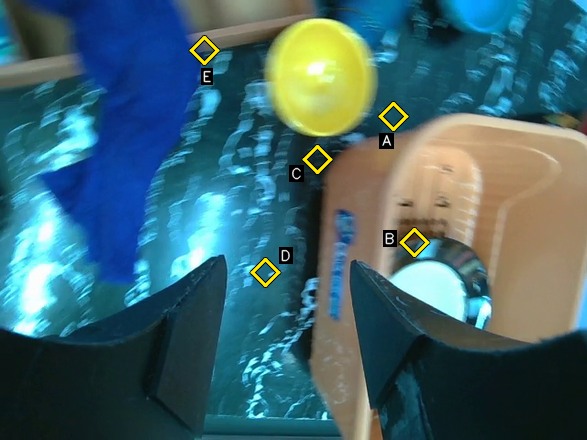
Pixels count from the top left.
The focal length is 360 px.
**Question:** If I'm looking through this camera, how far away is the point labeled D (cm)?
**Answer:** 43.7 centimetres

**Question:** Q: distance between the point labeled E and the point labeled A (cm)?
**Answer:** 24.5 centimetres

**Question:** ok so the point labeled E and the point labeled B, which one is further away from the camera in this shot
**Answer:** The point labeled B

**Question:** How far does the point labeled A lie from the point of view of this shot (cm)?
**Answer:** 46.2 centimetres

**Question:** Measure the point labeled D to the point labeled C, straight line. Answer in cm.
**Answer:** 15.0 centimetres

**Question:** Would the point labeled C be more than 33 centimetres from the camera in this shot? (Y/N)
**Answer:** Y

